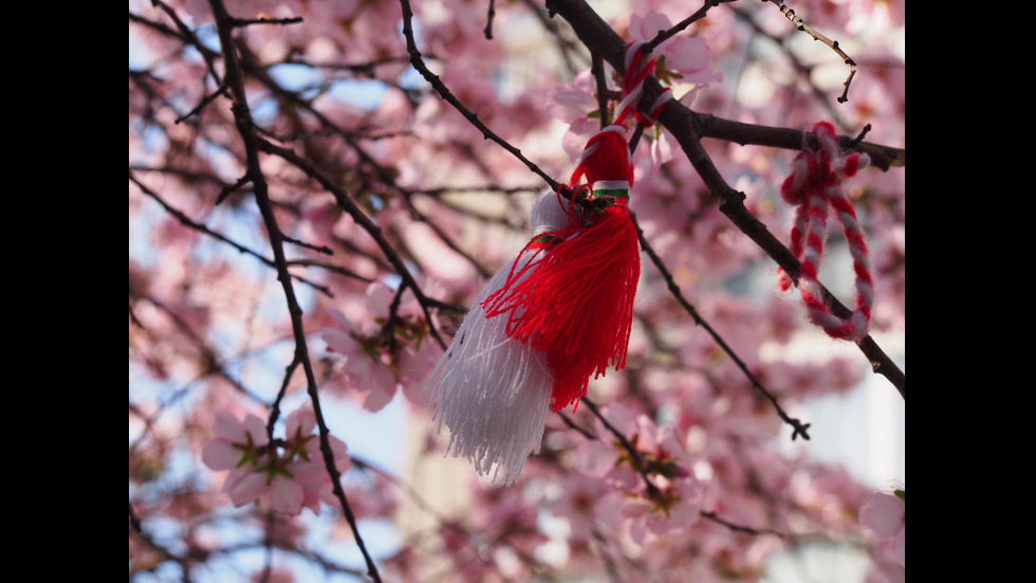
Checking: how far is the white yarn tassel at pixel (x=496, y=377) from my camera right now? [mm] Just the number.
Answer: 236
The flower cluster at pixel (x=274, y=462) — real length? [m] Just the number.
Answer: 0.053
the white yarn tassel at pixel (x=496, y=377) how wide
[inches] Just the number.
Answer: 1.1
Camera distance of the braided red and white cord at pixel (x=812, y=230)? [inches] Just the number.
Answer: 10.6
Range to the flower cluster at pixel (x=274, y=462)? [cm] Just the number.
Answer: 34.9
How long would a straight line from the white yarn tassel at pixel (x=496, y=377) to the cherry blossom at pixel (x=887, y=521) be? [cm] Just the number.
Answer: 14.5
